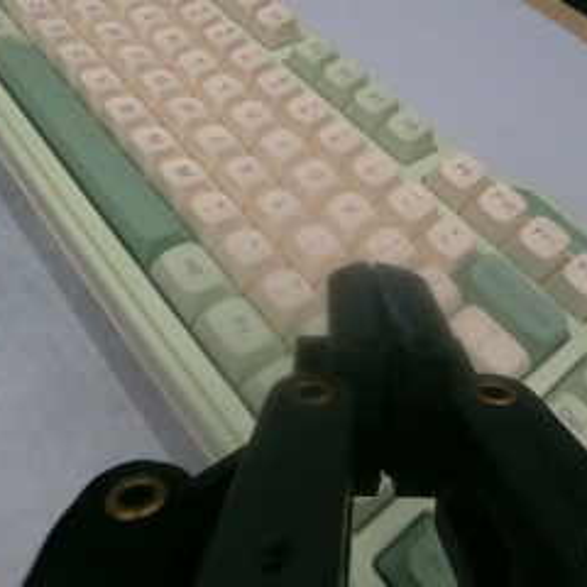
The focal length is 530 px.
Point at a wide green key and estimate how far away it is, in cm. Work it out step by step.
Location: (512, 302)
Edge pixels: (473, 262), (556, 345)
Apparent size = √((556 - 473)² + (345 - 262)²) = 117 px
Actual size ≈ 3.5 cm
Distance from the camera = focal length · actual size / apparent size = 530 · 3.5 / 117 = 15.9 cm
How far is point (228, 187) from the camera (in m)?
0.179
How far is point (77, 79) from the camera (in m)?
0.198
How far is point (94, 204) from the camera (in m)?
0.172
